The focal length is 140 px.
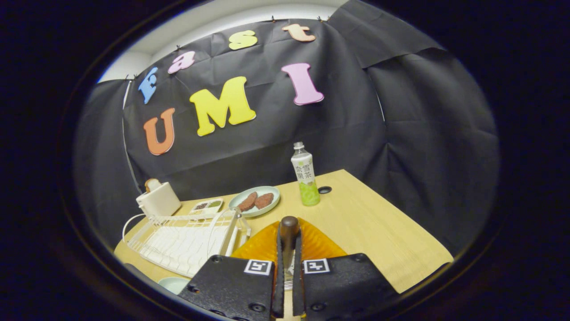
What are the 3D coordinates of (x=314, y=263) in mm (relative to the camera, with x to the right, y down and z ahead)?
(15, 65, 61)

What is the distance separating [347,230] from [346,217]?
5.4 cm

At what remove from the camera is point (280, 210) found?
0.433 metres

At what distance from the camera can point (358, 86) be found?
2.046ft

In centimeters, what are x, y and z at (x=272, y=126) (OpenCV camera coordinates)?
(-7.8, -20.5, 66.4)

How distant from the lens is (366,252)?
190 mm

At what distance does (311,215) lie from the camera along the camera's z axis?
371mm

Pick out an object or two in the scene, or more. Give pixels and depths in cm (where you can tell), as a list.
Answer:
- pale wood-grain table (378,227): 24.6 cm
- dish rack (187,240): 27.9 cm
- spoon (289,232): 10.3 cm
- amber ribbed plate (262,244)

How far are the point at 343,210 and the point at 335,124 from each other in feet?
1.657

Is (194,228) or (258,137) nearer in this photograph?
(194,228)

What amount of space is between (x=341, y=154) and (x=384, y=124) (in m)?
0.350

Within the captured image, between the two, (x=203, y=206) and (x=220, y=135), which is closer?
(x=203, y=206)

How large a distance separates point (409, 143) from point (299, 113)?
0.603m

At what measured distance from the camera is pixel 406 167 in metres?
0.593

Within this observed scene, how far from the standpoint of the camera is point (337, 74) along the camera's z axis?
0.609 meters

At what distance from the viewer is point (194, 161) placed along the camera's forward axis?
66.3cm

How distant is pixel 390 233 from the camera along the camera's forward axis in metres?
0.212

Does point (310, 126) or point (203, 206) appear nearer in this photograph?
point (203, 206)
